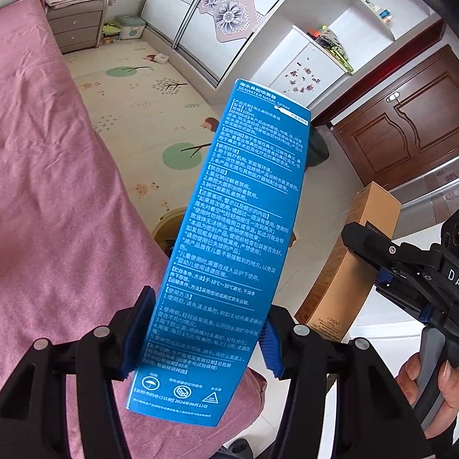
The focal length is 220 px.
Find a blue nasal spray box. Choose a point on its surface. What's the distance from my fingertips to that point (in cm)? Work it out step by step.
Where the fingertips would meet: at (200, 292), depth ≈ 13.1 cm
Blue nasal spray box: at (235, 247), depth ≈ 8.3 cm
Forward = object depth - fingertip depth = 8.3 - 13.1 = -4.8 cm
Right of the fingertips ≈ 1.3 cm
Down from the fingertips ≈ -3.0 cm
Total distance = √(forward² + right² + down²) = √((-4.8)² + 1.3² + (-3.0)²) = 5.8 cm
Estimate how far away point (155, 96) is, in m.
1.044
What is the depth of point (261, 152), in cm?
8.8
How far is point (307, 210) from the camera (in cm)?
129.4
